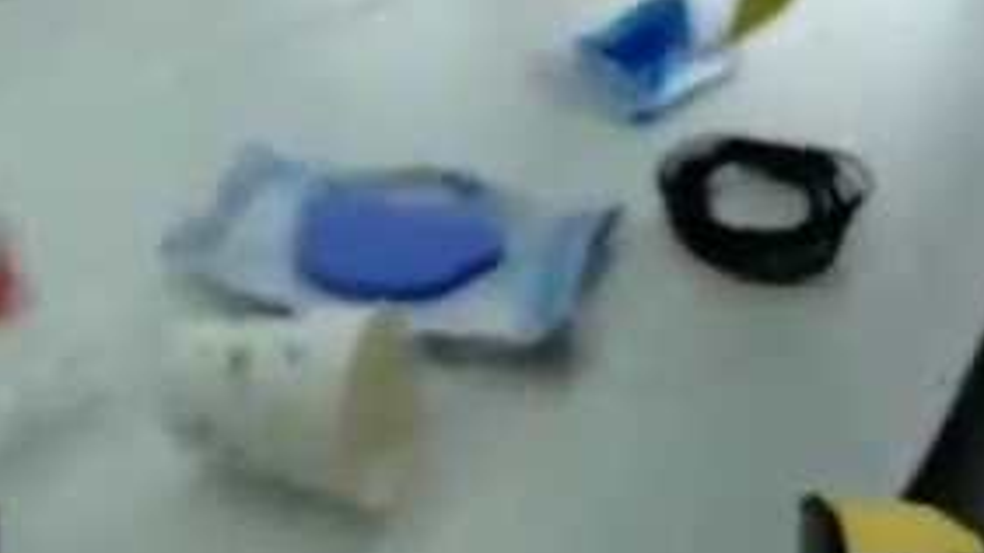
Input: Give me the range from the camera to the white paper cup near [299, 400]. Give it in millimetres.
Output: Approximately 232 millimetres.
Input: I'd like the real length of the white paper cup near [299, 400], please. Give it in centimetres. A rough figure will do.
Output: Around 10 centimetres long.
